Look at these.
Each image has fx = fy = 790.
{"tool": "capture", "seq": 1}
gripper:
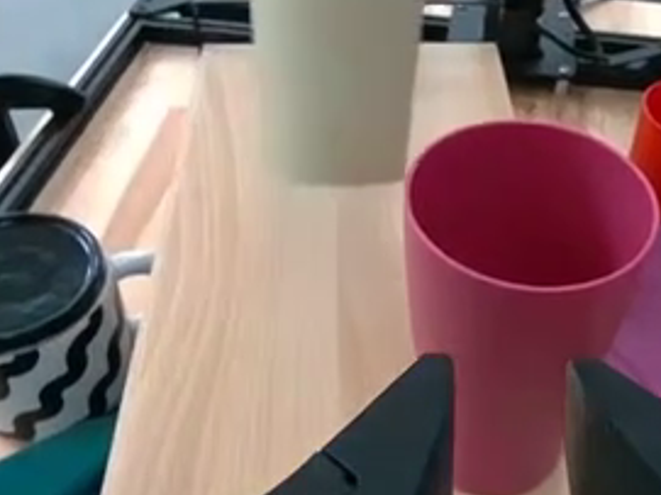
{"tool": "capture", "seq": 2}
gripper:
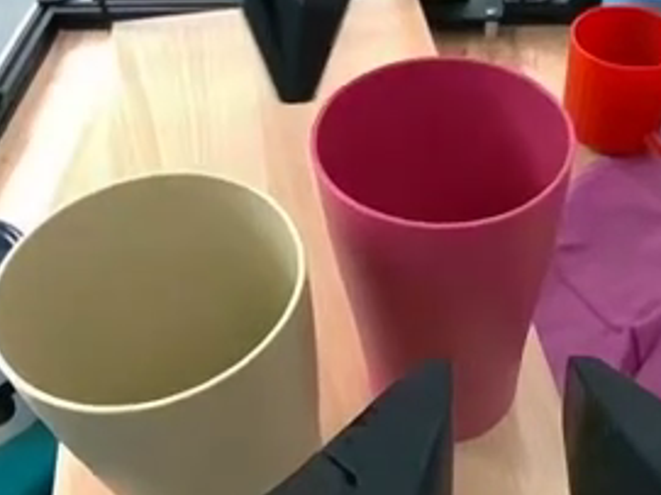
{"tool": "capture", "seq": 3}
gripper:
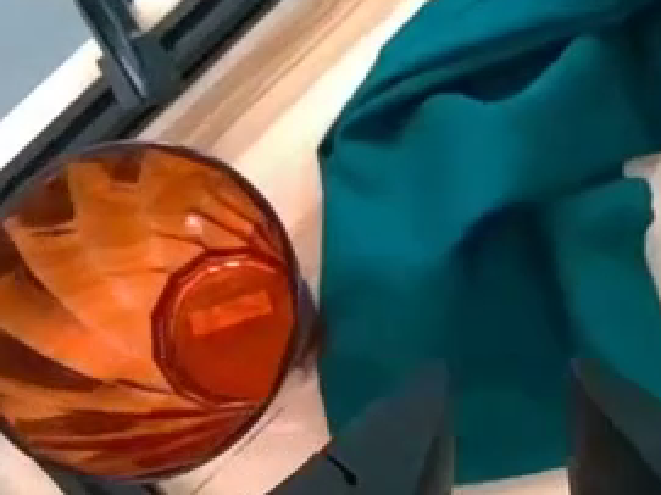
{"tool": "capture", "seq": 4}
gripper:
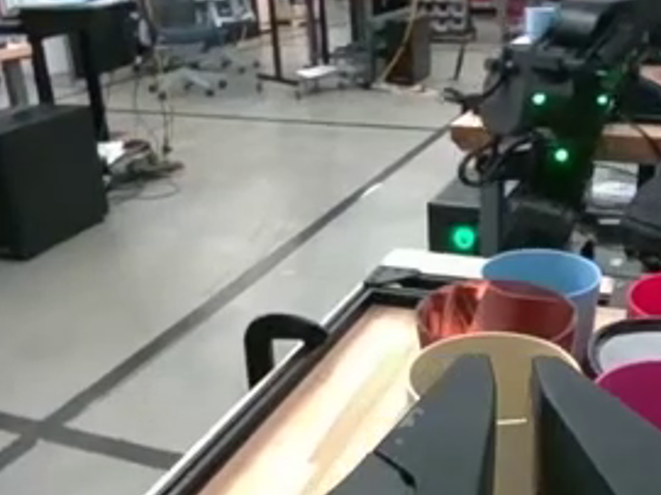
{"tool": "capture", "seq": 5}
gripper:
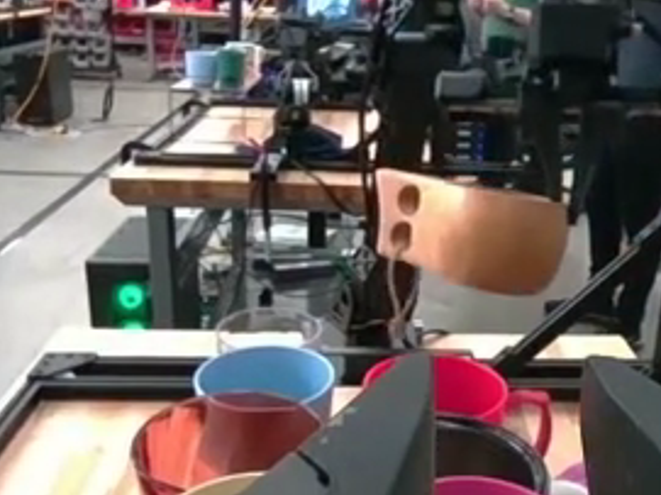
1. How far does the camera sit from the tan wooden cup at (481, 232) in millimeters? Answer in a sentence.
The range from the camera to the tan wooden cup at (481, 232) is 504 millimeters.
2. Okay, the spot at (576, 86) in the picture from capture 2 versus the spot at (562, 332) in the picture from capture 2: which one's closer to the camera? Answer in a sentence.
Measured from the camera, the closer of the spot at (576, 86) in the picture from capture 2 and the spot at (562, 332) in the picture from capture 2 is the spot at (562, 332) in the picture from capture 2.
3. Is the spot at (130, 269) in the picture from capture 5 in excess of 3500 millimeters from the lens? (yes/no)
No
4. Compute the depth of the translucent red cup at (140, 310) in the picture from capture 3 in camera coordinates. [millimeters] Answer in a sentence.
Looking through the camera, the translucent red cup at (140, 310) in the picture from capture 3 is about 302 millimeters away.
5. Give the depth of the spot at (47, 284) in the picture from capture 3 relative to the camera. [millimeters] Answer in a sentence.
As far as I can tell, the spot at (47, 284) in the picture from capture 3 is 245 millimeters from the camera.
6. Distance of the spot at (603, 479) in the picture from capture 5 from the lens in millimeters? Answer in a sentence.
The depth of the spot at (603, 479) in the picture from capture 5 is 88 millimeters.
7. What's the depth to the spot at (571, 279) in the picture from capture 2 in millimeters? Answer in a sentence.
Relative to the camera, the spot at (571, 279) in the picture from capture 2 sits at a depth of 526 millimeters.
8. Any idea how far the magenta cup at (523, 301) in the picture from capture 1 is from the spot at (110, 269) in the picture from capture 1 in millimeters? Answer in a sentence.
The spot at (110, 269) in the picture from capture 1 lies at a distance from the magenta cup at (523, 301) in the picture from capture 1 of about 321 millimeters.
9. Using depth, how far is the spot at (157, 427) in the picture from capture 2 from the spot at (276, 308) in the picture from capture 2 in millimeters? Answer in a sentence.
distance from the spot at (157, 427) in the picture from capture 2 to the spot at (276, 308) in the picture from capture 2 is roughly 65 millimeters
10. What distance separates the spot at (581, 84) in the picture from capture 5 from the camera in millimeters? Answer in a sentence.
The camera's distance to the spot at (581, 84) in the picture from capture 5 comes out to 517 millimeters.
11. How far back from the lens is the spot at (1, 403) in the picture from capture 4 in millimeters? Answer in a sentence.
From where the picture was taken, the spot at (1, 403) in the picture from capture 4 is about 2578 millimeters away.
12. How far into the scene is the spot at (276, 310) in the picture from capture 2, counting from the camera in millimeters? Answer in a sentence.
The spot at (276, 310) in the picture from capture 2 has a depth from the camera of 242 millimeters.
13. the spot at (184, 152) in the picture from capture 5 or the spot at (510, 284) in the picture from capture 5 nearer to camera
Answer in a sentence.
Of the spot at (184, 152) in the picture from capture 5 and the spot at (510, 284) in the picture from capture 5, the one in front from the camera's view is the spot at (510, 284) in the picture from capture 5.
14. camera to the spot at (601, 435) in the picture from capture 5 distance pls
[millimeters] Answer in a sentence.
The camera is separated from the spot at (601, 435) in the picture from capture 5 by 89 millimeters.
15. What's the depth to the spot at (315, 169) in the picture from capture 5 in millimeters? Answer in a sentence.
The distance from the camera to the spot at (315, 169) in the picture from capture 5 is 1952 millimeters.
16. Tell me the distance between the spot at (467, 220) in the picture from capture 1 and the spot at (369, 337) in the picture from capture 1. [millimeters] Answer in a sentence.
The distance separating the spot at (467, 220) in the picture from capture 1 and the spot at (369, 337) in the picture from capture 1 is roughly 100 millimeters.
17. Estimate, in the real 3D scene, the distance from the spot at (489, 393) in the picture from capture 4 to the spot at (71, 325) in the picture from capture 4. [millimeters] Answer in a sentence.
Going straight from the spot at (489, 393) in the picture from capture 4 to the spot at (71, 325) in the picture from capture 4 covers 3110 millimeters.
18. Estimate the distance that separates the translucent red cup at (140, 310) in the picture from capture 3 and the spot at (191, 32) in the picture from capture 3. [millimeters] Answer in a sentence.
A straight line from the translucent red cup at (140, 310) in the picture from capture 3 to the spot at (191, 32) in the picture from capture 3 would be 113 millimeters long.
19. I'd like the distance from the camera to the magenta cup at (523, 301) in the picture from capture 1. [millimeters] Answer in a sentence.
The camera's distance to the magenta cup at (523, 301) in the picture from capture 1 comes out to 212 millimeters.
